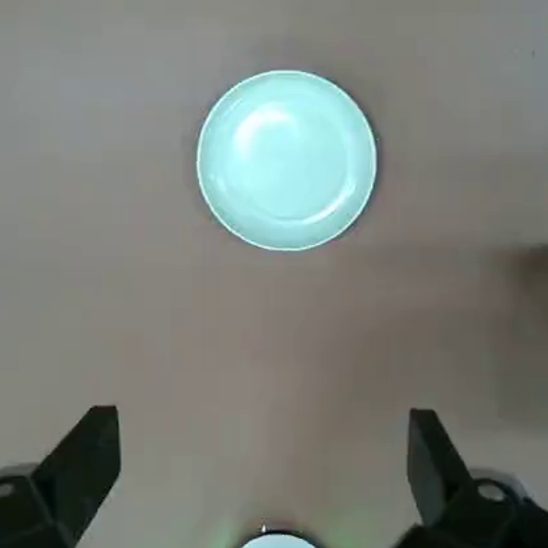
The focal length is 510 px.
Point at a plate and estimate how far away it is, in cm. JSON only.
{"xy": [286, 143], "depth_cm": 58.0}
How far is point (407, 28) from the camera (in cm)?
55.1
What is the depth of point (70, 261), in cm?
63.6
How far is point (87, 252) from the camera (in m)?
0.631
